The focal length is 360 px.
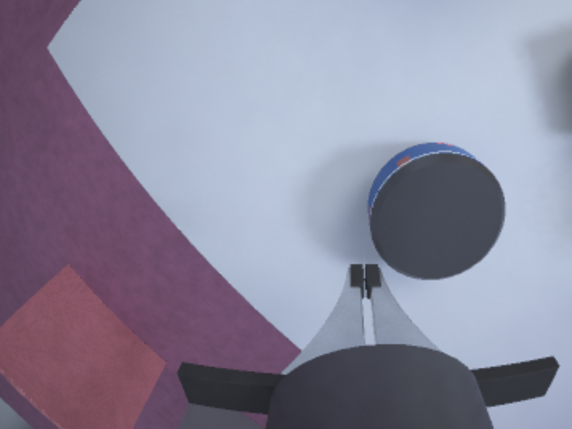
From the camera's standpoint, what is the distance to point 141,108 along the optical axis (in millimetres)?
233

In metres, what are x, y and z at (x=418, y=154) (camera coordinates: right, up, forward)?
(0.075, 0.033, 0.192)

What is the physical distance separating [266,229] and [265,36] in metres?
0.130

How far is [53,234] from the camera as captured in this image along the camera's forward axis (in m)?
1.413

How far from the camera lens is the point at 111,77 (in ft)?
0.745

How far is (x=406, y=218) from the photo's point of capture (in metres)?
0.197

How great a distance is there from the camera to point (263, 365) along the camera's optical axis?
1.498 m

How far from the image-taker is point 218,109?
22.4 centimetres

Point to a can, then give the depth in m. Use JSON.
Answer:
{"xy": [435, 212], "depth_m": 0.193}

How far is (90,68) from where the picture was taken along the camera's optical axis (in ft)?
0.744

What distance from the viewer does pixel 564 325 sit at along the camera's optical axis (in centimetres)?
25.6

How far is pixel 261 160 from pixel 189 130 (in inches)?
2.12

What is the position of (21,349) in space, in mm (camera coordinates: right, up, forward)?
(-1007, -535, 1057)
